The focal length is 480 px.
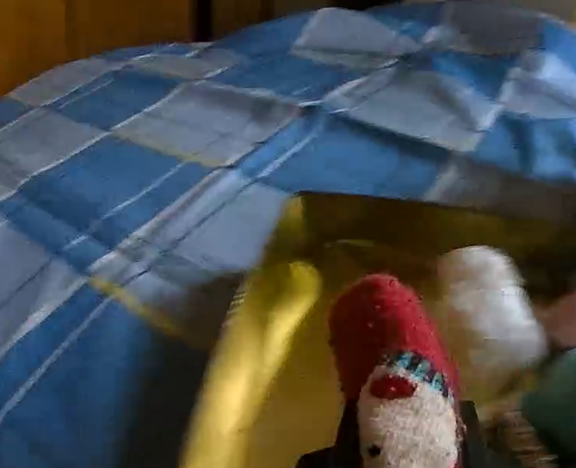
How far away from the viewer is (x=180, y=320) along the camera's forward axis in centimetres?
27.9

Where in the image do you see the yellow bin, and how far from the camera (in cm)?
(257,368), 24.5 cm

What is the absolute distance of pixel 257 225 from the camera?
0.348 meters

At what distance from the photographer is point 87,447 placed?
213 millimetres

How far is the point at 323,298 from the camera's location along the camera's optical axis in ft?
0.950

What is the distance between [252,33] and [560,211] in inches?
22.20

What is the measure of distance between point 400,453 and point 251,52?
0.678 meters

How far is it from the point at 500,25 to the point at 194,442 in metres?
0.739

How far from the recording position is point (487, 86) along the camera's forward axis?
0.541m

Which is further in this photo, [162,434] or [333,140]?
[333,140]

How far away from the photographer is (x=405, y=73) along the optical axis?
577 mm

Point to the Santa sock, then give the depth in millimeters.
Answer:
(404, 430), 85 millimeters

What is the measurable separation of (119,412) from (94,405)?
1.6 centimetres

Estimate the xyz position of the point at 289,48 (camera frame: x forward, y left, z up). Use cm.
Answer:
(69.1, 0.9, 28.3)

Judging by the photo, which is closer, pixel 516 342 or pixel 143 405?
pixel 516 342

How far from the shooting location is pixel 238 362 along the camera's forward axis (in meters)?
0.221

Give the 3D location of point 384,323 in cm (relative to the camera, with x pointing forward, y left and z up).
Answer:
(11.6, -2.4, -2.3)

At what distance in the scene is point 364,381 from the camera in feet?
0.351

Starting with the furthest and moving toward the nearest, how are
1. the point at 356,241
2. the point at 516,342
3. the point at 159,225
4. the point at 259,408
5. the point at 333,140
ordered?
the point at 333,140, the point at 159,225, the point at 356,241, the point at 259,408, the point at 516,342
